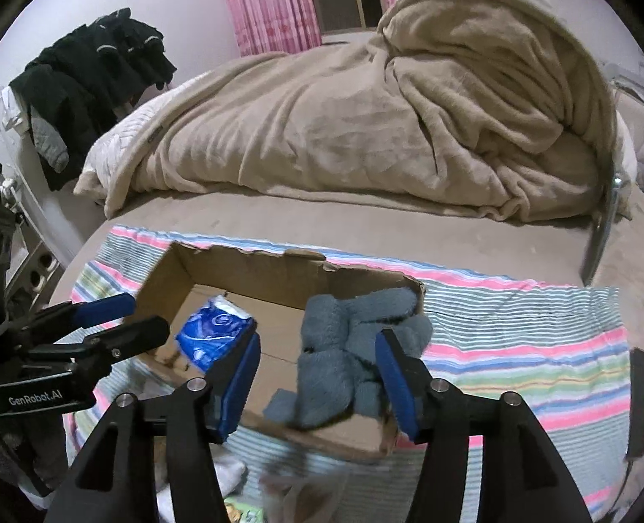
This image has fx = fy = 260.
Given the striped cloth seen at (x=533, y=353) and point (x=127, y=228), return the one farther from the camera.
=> Point (x=127, y=228).
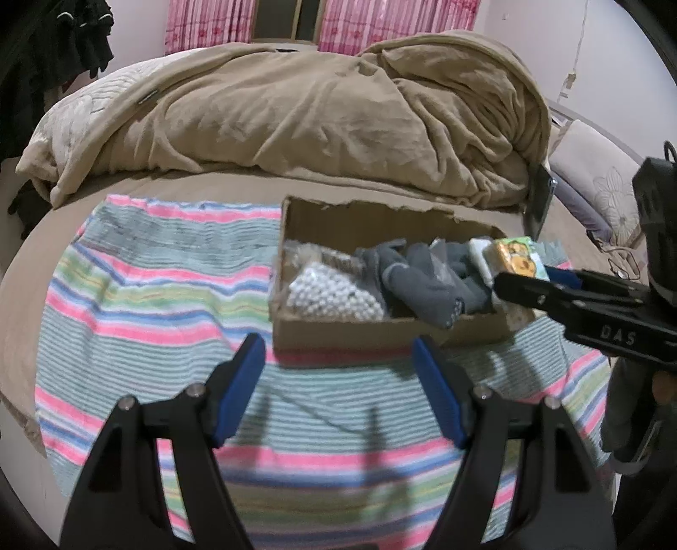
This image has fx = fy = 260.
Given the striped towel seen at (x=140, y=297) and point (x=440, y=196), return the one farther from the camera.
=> Point (x=440, y=196).
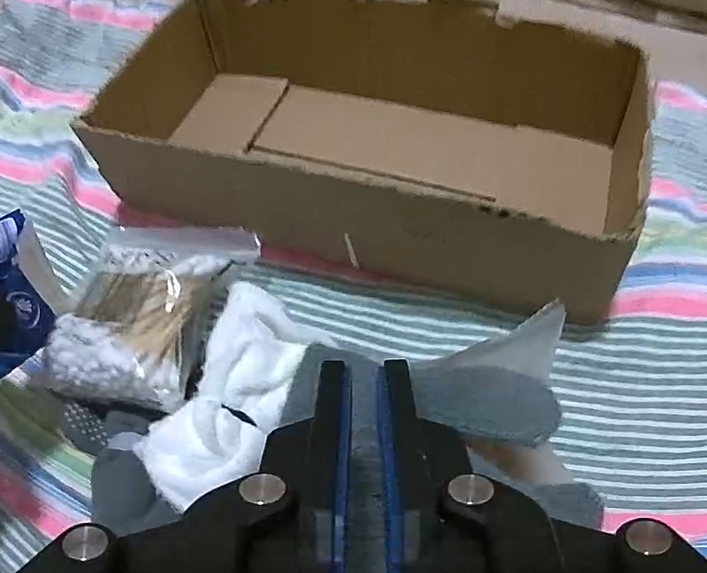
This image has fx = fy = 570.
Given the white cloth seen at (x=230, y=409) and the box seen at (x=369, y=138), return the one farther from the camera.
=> The box.
